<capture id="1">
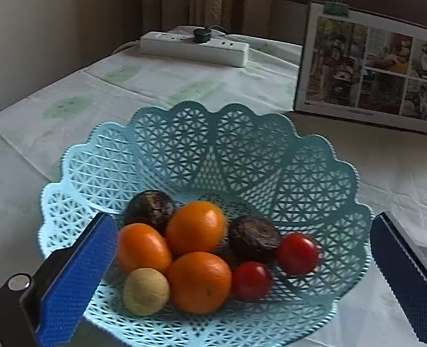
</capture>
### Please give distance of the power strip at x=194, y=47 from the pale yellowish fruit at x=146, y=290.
about 419 millimetres

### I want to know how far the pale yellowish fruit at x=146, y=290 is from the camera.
about 161 millimetres

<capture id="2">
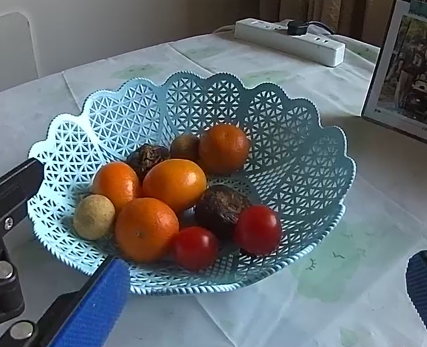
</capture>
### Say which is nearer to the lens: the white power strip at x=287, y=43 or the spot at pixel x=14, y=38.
the white power strip at x=287, y=43

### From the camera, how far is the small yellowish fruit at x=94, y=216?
about 194 millimetres

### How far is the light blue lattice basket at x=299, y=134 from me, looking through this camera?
about 261 millimetres

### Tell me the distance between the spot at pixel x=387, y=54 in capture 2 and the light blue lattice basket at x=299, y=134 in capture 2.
about 164 millimetres

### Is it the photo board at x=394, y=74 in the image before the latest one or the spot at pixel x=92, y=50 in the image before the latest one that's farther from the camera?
the spot at pixel x=92, y=50 in the image before the latest one

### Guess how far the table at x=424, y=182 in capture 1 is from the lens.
about 288 millimetres

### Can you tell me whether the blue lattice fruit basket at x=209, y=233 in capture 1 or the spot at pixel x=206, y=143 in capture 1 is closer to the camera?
the blue lattice fruit basket at x=209, y=233 in capture 1

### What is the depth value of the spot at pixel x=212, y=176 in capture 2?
about 273 millimetres

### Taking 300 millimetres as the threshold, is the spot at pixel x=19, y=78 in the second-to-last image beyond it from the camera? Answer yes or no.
yes

